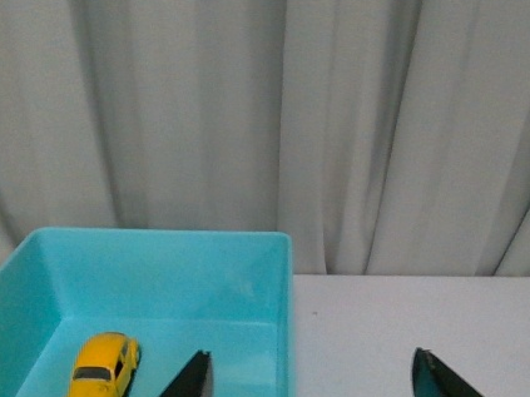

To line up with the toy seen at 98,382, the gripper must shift left.
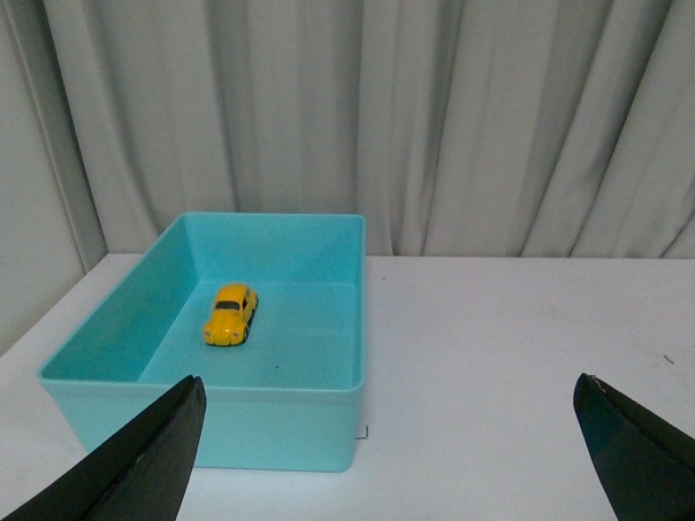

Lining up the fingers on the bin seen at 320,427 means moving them 0.02m to the left and 0.19m down.
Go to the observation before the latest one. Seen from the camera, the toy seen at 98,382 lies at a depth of 0.39m.
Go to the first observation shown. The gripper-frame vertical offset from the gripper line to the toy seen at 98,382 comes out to 0.22m down.
